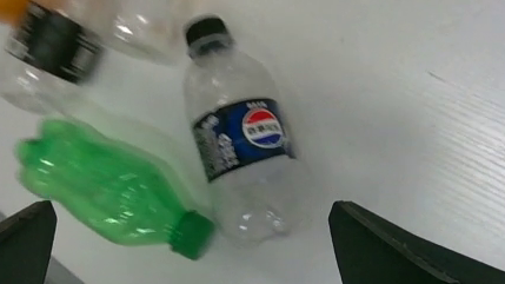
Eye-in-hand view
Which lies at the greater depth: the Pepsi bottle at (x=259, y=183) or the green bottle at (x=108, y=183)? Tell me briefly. The green bottle.
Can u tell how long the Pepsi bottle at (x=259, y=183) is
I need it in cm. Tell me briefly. Around 14.9 centimeters long.
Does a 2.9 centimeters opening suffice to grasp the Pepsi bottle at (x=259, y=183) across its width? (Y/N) N
